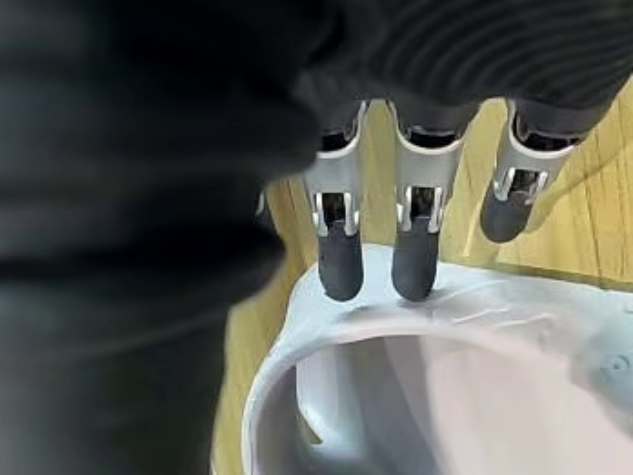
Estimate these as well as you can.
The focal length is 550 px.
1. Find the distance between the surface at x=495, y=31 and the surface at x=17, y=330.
about 61mm
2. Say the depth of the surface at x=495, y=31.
about 69mm
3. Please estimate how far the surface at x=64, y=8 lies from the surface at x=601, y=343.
about 96mm
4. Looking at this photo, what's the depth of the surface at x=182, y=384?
about 55mm
